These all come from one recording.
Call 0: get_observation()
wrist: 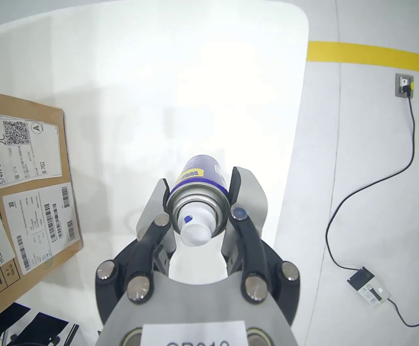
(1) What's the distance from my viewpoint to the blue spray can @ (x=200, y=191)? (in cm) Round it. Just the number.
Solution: 10
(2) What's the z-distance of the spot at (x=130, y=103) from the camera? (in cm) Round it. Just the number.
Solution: 22
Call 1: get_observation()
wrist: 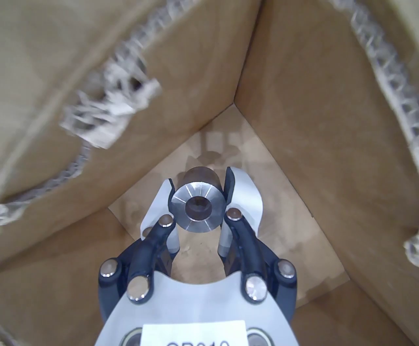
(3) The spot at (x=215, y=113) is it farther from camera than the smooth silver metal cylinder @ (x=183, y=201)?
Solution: yes
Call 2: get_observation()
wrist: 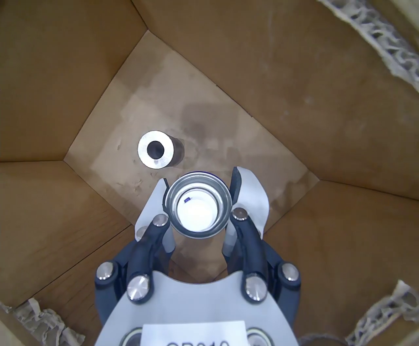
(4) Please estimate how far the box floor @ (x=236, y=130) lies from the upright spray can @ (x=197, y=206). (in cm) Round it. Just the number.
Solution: 14
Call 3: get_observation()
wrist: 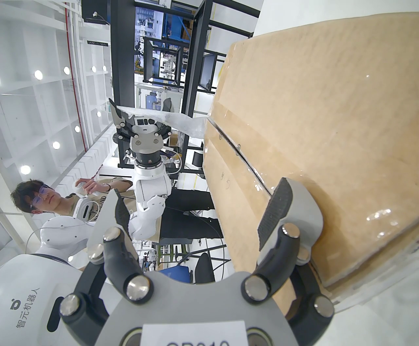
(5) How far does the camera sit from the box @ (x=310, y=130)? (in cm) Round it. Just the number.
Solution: 10
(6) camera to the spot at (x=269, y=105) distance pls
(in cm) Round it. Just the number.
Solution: 14
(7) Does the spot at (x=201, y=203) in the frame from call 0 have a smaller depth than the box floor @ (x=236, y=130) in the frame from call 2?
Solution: yes
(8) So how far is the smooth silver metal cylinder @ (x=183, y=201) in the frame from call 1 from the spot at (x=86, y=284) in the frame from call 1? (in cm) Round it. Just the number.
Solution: 14
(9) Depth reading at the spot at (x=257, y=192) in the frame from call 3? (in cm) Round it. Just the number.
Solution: 15
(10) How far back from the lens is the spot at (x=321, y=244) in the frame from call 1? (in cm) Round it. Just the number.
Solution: 20
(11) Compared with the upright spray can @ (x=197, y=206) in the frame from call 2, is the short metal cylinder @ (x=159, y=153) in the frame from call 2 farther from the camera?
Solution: yes
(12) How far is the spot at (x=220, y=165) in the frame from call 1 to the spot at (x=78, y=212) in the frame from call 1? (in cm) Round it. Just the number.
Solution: 16
